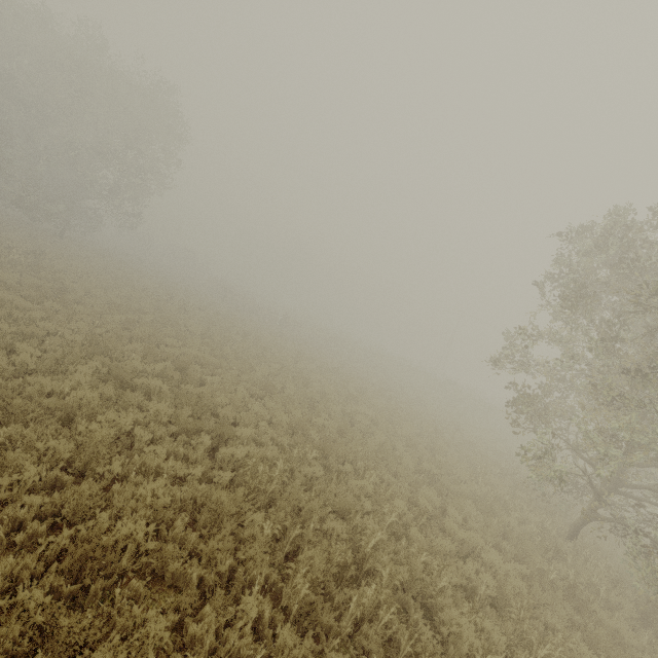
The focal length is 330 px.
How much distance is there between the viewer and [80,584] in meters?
4.02

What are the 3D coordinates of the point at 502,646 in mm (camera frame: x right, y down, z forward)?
(2950, 5400, 5602)

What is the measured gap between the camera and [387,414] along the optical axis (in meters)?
17.7

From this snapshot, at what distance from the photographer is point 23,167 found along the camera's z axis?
24.9m

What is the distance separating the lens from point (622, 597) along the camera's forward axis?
8.41 meters

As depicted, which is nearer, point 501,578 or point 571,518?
point 501,578

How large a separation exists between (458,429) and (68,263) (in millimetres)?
27031

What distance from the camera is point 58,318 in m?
11.9

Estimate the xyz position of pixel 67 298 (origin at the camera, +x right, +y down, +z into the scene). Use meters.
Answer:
(-11.38, -1.32, 14.31)

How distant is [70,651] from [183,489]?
310cm

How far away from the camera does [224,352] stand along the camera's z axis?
16.4 metres

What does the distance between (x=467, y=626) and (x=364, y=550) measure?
2.06 meters

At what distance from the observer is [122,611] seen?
161 inches

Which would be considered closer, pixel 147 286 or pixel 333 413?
pixel 333 413

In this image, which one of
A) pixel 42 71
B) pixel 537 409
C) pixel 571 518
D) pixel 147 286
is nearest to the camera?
pixel 537 409

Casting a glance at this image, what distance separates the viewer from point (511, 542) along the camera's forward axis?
9.73m

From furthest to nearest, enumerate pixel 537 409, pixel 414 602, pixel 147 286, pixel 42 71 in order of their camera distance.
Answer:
1. pixel 42 71
2. pixel 147 286
3. pixel 537 409
4. pixel 414 602

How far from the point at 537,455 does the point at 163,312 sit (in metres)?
19.0

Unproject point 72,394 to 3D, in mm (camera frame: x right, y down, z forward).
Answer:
(-5647, 1437, 7242)

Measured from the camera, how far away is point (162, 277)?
3341 cm

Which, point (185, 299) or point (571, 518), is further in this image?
point (185, 299)

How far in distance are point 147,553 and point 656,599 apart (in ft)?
43.0
